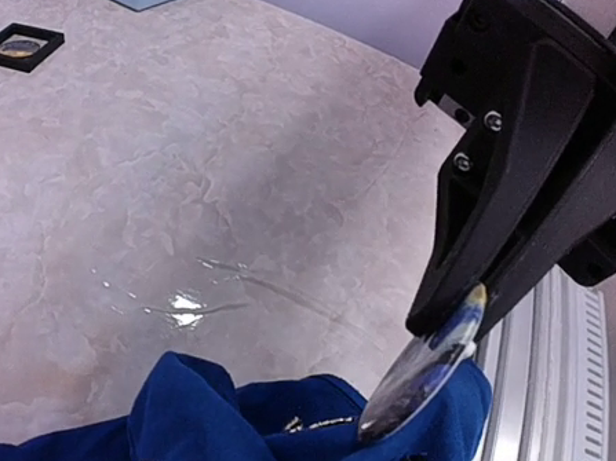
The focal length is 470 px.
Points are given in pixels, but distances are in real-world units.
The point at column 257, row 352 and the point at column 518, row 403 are 19 cm apart.
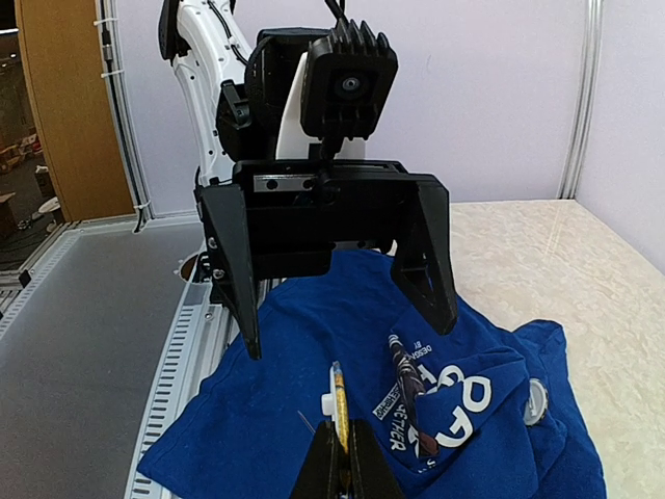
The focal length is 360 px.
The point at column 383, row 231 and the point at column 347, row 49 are 11 cm apart.
